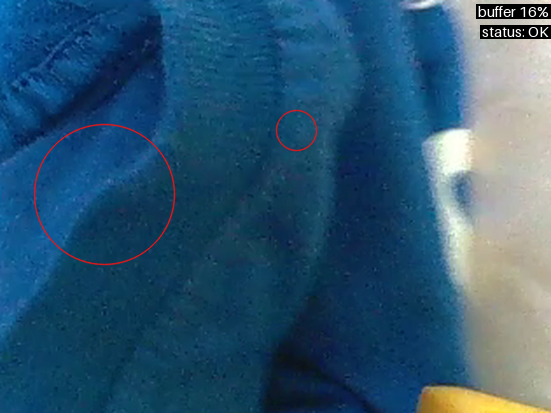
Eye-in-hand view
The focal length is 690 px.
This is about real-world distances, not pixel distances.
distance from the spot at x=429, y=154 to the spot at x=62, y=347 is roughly 2.5 inches
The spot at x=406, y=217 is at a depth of 4.5 inches.
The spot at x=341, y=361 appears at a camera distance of 4.4 inches.
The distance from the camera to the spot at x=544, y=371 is 4.4 inches.
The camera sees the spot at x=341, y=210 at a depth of 4.5 inches.
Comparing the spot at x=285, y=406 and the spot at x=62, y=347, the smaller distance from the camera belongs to the spot at x=62, y=347.
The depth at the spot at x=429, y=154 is 4.5 inches.
